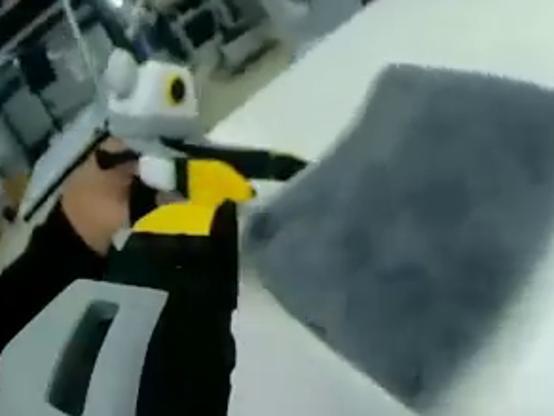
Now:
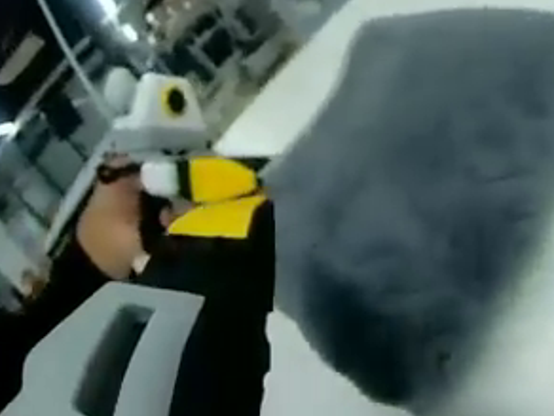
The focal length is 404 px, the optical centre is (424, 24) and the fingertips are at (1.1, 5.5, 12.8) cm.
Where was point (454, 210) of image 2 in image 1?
[459, 254]
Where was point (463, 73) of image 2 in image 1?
[476, 138]
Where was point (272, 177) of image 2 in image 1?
[284, 195]
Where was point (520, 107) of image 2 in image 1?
[525, 171]
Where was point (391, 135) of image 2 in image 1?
[404, 176]
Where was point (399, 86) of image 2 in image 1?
[413, 132]
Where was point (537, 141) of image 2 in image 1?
[536, 204]
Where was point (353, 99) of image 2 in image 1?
[371, 137]
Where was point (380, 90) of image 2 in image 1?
[396, 133]
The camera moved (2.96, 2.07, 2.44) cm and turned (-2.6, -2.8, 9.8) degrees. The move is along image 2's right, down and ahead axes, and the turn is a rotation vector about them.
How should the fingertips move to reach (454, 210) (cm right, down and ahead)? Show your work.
Match in image 1: (459, 254)
Lens distortion: too large to triangulate
Depth by eye ≈ 13.9 cm
Right of the camera ≈ 1.1 cm
Down from the camera ≈ 6.9 cm
Offset = (right, down, depth) - fingertips = (1.1, 6.9, 13.9) - (1.1, 5.5, 12.8) = (0.0, 1.4, 1.1) cm
Would closing now pinch that exact spot? maybe
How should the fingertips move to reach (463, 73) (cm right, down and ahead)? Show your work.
Match in image 1: (476, 138)
Lens distortion: small
Corrected for the turn = (476, 138) rotated by (2.6, 2.8, -9.8) degrees = (513, 107)
Disparity in x = 513 - 463 = 50 px
Pixels from centre = 513 - 424 = 89 px
Depth = (focal length · move right - pixels from centre · move ahead) / disparity = (404 · 2.96 - 89 · 2.44) / 50 = (1195.84 - 217.16) / 50 = 978.68 / 50 = 19.6 cm
Right of the camera = (x - centre x) · depth / focal length = (463 - 424) · 19.6 / 404 = 1.9 cm
Down from the camera = (y - centre y) · depth / focal length = (73 - 24) · 19.6 / 404 = 2.4 cm
Offset = (right, down, depth) - fingertips = (1.9, 2.4, 19.6) - (1.1, 5.5, 12.8) = (0.8, -3.1, 6.8) cm
Would closing now pinch that exact spot? no
